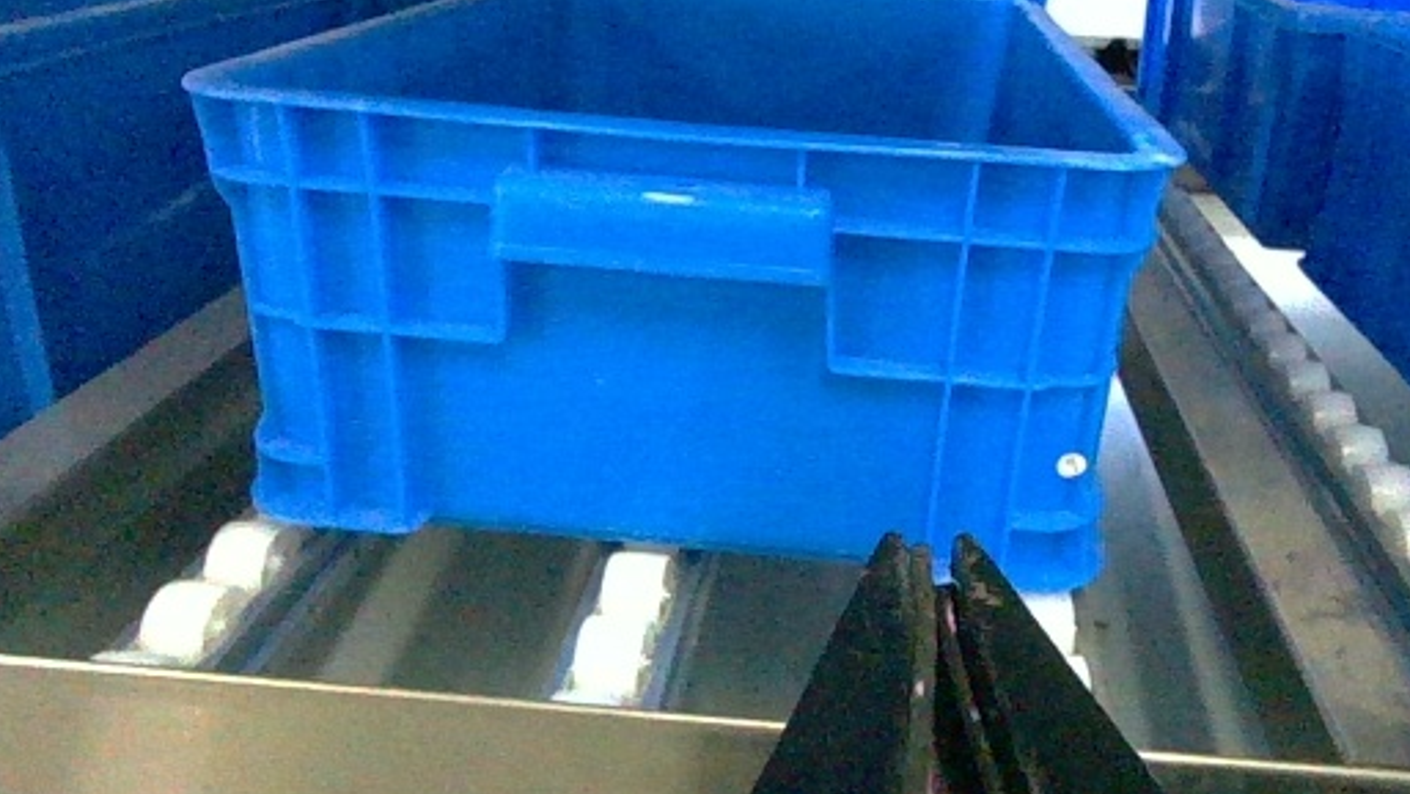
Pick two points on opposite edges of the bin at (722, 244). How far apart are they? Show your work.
Physical span ≈ 29.8 cm
Endpoints: (226, 201), (1130, 280)
Span in pixels = √((1130 − 226)² + (280 − 201)²) = 907 px
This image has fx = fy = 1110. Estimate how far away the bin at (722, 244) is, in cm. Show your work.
Distance from the camera = focal length × physical span ÷ span in pixels = 1110 × 29.8 ÷ 907 = 36.5 cm
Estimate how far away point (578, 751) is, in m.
0.31
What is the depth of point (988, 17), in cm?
72.5
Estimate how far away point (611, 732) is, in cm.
30.7
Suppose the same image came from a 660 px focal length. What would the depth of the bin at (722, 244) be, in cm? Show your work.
Distance from the camera = focal length × physical span ÷ span in pixels = 660 × 29.8 ÷ 907 = 21.7 cm
